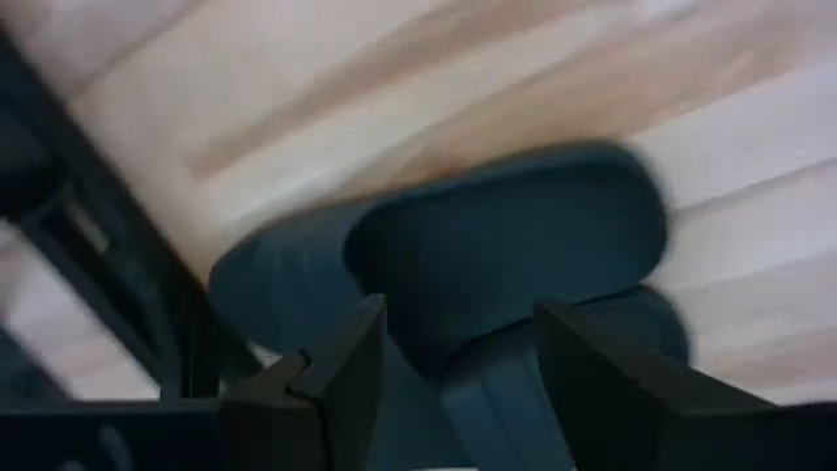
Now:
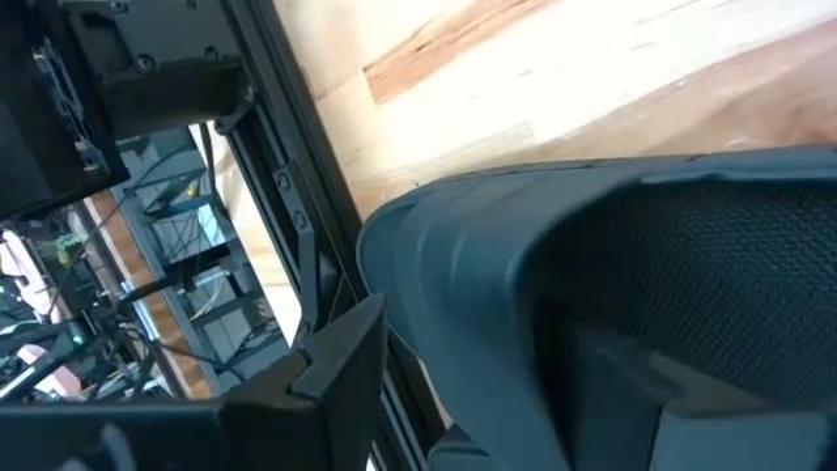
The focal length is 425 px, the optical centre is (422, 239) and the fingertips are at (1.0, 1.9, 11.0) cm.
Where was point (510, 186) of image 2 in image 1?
[321, 217]
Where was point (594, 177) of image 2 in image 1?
[361, 205]
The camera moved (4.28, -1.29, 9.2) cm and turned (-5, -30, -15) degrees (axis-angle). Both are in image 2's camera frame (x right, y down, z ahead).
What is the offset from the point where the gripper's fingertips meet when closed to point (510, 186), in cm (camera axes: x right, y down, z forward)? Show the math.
Match in image 1: (321, 217)
Lens distortion: small
With the camera's turn undone = (321, 217) rotated by (5, 30, 15) degrees = (561, 182)
Disparity in x = 561 - 510 = 51 px
Pixels from centre = 561 - 422 = 139 px
Depth = (focal length * move right - pixels from centre * move ahead) / disparity = (425 * 4.28 - 139 * 9.2) / 51 = (1819 - 1278.8) / 51 = 540.2 / 51 = 10.6 cm
Right of the camera = (x - centre x) * depth / focal length = (510 - 422) * 10.6 / 425 = 2.2 cm
Down from the camera = (y - centre y) * depth / focal length = (186 - 239) * 10.6 / 425 = -1.3 cm
From the fingertips = (right, down, depth) - fingertips = (2.2, -1.3, 10.6) - (1.0, 1.9, 11.0) = (1.2, -3.2, -0.4) cm
Would closing now pinch that exact spot? no
